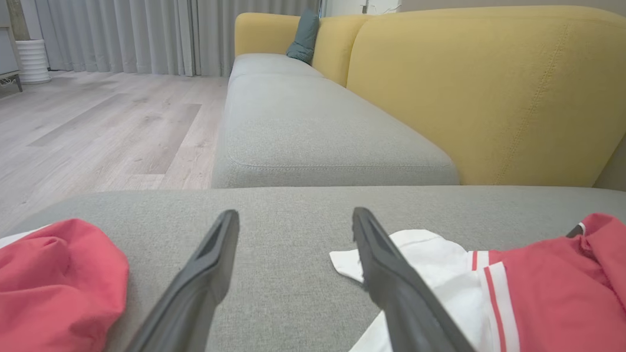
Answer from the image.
### the depth at point [262, 47]?
That's 2609 mm.

### the depth at point [537, 45]?
That's 585 mm.

### the depth at point [317, 2]?
That's 3399 mm.

### the depth at point [543, 234]?
That's 356 mm.

